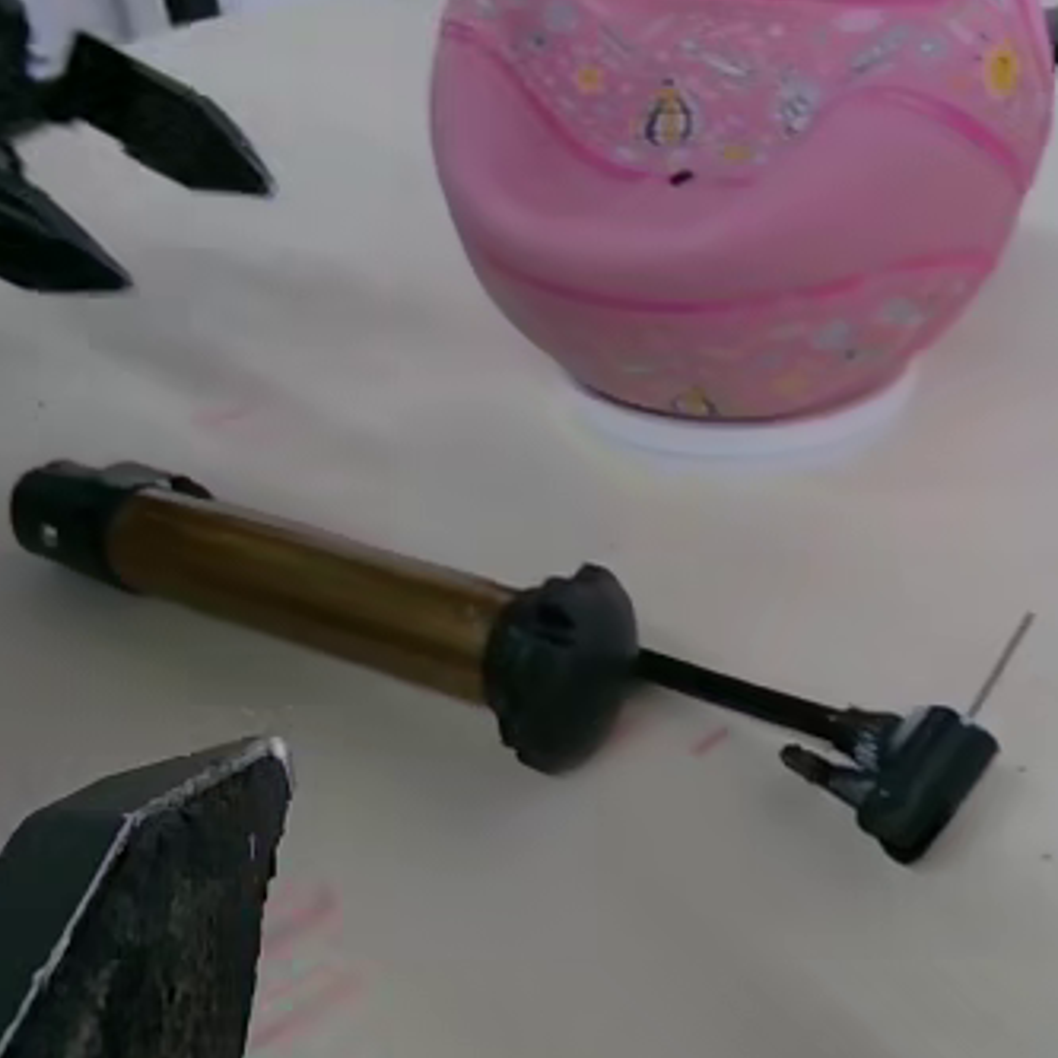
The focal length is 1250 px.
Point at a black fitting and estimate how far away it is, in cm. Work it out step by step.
Location: (567, 640)
Edge pixels: (535, 588), (596, 749)
Size in pixels = sqrt((596 - 535)^2 + (749 - 588)^2) = 172 px
Physical size: about 3.7 cm
Depth = focal length * physical size / size in pixels = 1250 * 3.7 / 172 = 26.9 cm
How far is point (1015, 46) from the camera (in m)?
0.29
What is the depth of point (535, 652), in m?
0.25
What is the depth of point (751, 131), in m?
0.31
